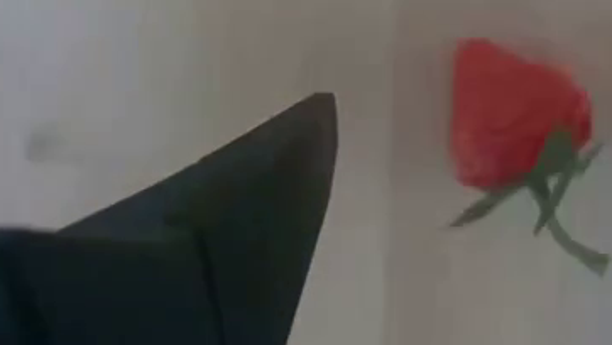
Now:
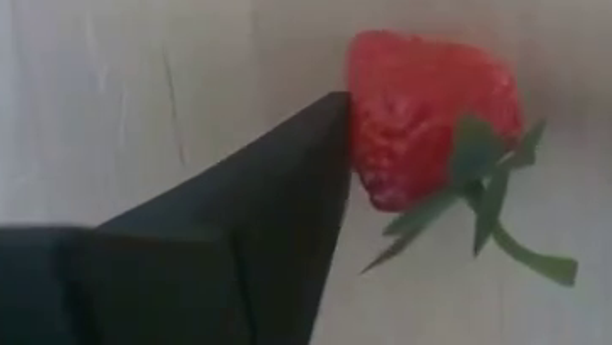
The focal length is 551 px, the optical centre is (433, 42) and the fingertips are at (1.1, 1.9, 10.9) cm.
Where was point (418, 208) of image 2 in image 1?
[495, 189]
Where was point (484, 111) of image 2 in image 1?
[561, 121]
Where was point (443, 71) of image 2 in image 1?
[531, 83]
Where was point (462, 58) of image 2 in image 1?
[548, 74]
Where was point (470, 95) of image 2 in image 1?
[551, 106]
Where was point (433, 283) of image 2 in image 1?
[498, 252]
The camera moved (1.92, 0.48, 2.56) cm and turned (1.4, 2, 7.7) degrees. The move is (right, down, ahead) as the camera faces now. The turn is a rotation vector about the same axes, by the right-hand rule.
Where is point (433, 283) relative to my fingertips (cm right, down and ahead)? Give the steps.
Match in image 1: (498, 252)
Lens distortion: small
Without the rotation = (498, 252) rotated by (-1.4, -2, -7.7) degrees = (508, 257)
Disparity in x = 508 − 433 = 75 px
Pixels from centre = 508 − 433 = 75 px
Depth = (focal length × move right − pixels from centre × move ahead) / disparity = (551 × 1.92 − 75 × 2.56) / 75 = (1057.92 − 192) / 75 = 865.92 / 75 = 11.5 cm
Right of the camera = (x − centre x) × depth / focal length = (433 − 433) × 11.5 / 551 = 0.0 cm
Down from the camera = (y − centre y) × depth / focal length = (283 − 42) × 11.5 / 551 = 5.0 cm
From the fingertips = (right, down, depth) − fingertips = (0.0, 5.0, 11.5) − (1.1, 1.9, 10.9) = (-1.1, 3.1, 0.6) cm
Between the fingers? no
